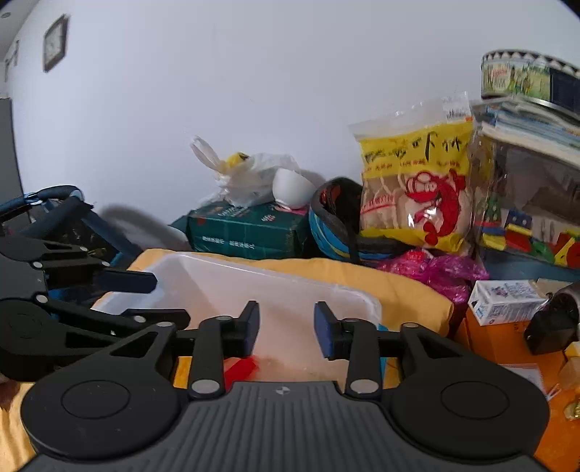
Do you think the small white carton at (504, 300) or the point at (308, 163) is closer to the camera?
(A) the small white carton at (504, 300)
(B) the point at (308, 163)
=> (A)
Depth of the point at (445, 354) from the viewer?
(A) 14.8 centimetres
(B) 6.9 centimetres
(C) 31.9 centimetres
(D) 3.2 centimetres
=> (B)
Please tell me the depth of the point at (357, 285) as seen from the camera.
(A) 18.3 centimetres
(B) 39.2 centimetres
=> (B)
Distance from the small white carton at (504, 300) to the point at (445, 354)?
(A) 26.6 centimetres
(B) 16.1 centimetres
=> (A)
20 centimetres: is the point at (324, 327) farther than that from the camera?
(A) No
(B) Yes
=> (A)
